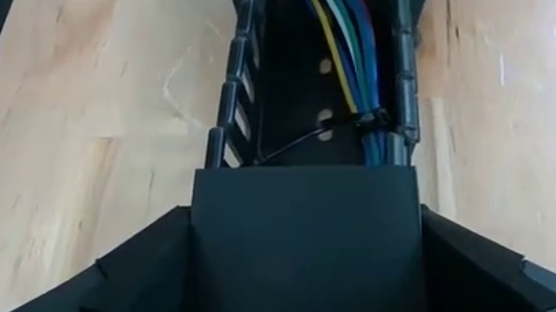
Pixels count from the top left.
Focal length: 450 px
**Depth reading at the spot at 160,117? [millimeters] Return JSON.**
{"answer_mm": 166}

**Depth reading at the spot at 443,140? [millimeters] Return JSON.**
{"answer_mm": 144}

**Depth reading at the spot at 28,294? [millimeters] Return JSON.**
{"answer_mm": 143}

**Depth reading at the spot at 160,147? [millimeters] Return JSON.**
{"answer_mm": 160}

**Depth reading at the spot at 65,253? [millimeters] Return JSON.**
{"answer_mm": 147}

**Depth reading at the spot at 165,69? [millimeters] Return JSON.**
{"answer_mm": 176}

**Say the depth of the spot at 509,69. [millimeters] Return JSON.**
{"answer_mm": 153}

